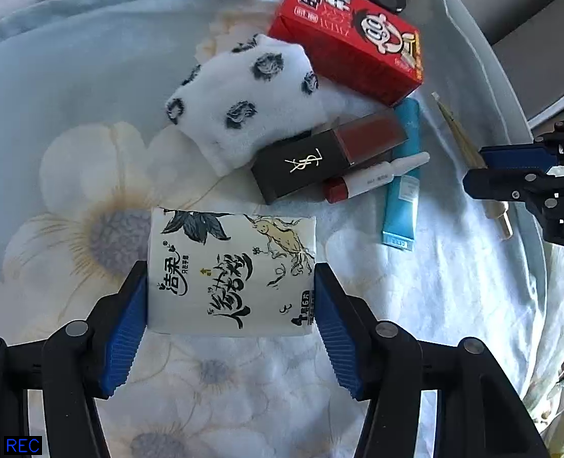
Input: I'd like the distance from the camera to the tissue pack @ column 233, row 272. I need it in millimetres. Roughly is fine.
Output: 106 mm or so.
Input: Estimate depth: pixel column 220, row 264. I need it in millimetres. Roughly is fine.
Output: 106 mm, roughly.
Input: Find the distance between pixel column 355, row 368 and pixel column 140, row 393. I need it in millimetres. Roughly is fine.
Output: Around 135 mm, point to point.
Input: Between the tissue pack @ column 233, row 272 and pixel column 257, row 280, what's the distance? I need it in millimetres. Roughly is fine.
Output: Just about 9 mm.
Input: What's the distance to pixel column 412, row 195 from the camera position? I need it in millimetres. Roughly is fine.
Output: Close to 206 mm.
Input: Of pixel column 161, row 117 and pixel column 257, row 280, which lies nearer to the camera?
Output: Pixel column 257, row 280, I think.
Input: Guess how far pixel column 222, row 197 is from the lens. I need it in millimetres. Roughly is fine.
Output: I'd say 174 mm.
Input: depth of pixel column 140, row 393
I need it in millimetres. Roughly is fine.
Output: Looks like 145 mm.
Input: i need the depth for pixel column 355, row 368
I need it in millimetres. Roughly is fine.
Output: Close to 70 mm.
